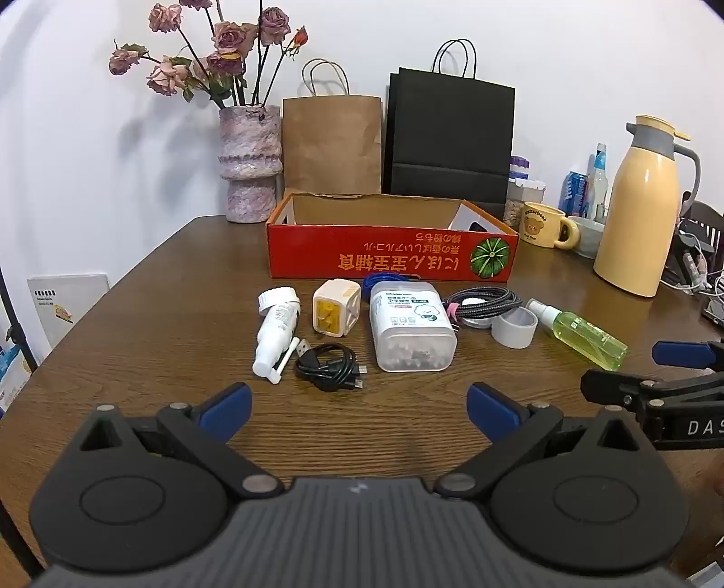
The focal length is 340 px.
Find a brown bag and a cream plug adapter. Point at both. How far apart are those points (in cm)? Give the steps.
Brown bag: pixel (333, 145), depth ≈ 63.4 cm
Cream plug adapter: pixel (335, 308), depth ≈ 29.8 cm
Offset in the image plane ≈ 32.5 cm
Depth offset = 63.4 - 29.8 = 33.6 cm
Straight-line distance = √(offset in the image plane² + depth offset²) = √(32.5² + 33.6²) = 46.7 cm
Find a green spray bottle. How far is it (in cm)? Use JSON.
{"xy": [584, 335], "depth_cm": 28.7}
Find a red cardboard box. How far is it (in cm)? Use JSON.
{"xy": [389, 260], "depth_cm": 41.8}
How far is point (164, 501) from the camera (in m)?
0.045
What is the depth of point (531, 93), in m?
0.643
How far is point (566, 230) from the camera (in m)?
0.604
